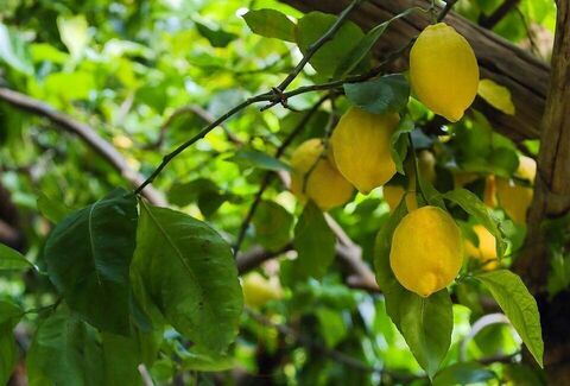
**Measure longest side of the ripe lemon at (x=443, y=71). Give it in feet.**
0.3 ft

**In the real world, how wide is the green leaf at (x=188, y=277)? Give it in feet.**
0.3 ft

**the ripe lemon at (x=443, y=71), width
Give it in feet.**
0.2 ft

